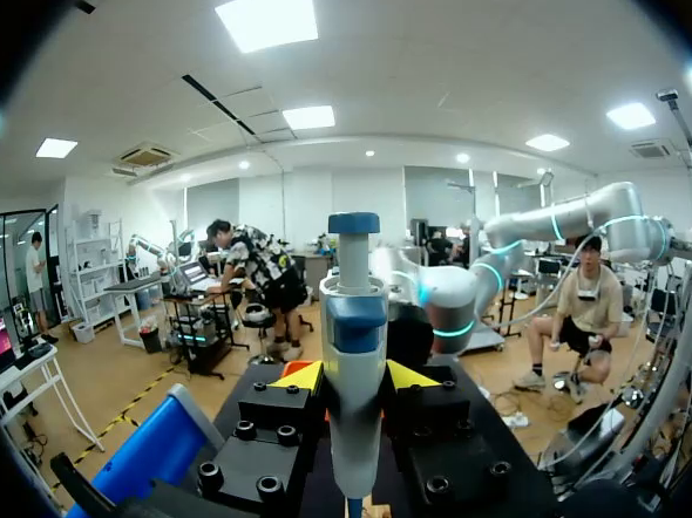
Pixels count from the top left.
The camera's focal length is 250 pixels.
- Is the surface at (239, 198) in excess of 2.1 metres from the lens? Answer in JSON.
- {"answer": true}
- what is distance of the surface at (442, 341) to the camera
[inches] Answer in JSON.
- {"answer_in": 16.7}
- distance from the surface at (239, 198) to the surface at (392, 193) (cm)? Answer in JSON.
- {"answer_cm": 344.0}
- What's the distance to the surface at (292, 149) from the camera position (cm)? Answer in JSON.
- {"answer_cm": 374.9}
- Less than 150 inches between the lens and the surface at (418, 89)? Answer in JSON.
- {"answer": true}
